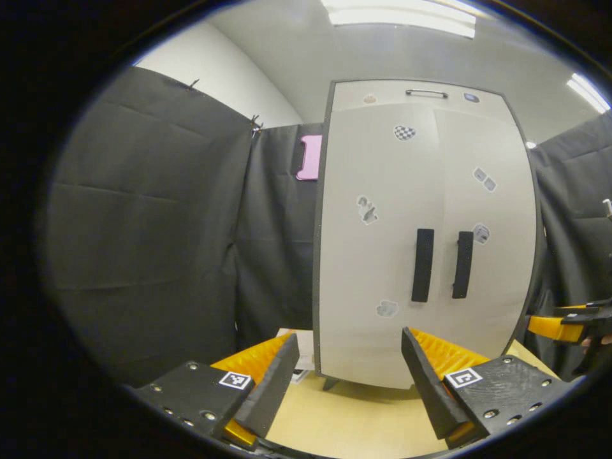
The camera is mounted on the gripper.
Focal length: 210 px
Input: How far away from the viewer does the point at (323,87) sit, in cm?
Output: around 177.2 cm
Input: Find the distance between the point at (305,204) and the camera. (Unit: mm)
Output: around 1102 mm
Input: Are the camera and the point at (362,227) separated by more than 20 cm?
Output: yes
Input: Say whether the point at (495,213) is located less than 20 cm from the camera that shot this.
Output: no
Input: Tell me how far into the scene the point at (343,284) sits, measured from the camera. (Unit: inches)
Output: around 16.7 in
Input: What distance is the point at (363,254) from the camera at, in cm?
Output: around 40.6 cm
